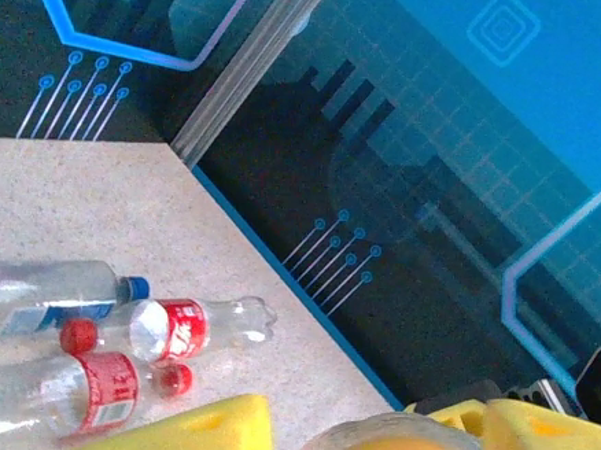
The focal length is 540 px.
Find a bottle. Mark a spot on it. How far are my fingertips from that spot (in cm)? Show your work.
Where the fingertips would meet: pixel (374, 426), depth ≈ 9.3 cm
Bottle: pixel (6, 298), depth ≈ 42.3 cm
Ahead = object depth - fingertip depth = 42.3 - 9.3 = 33.0 cm
Right of the fingertips ≈ -29.1 cm
Down from the fingertips ≈ 2.1 cm
Straight-line distance = √(ahead² + right² + down²) = √(33.0² + (-29.1)² + 2.1²) = 44.0 cm
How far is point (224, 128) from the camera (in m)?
0.876
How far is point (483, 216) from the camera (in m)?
0.735
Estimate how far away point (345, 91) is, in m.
0.788
